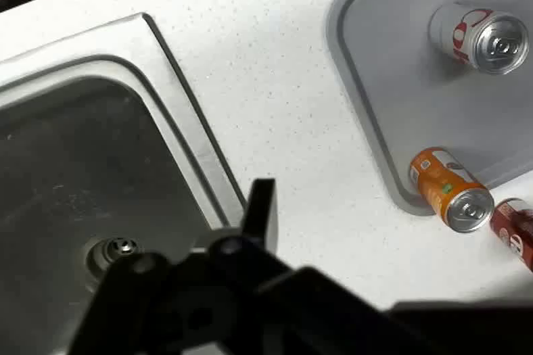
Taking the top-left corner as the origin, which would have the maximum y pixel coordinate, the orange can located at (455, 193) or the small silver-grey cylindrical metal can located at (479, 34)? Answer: the orange can
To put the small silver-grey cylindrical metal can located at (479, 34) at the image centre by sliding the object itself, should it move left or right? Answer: left
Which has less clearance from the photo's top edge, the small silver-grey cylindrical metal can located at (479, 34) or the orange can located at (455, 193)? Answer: the small silver-grey cylindrical metal can
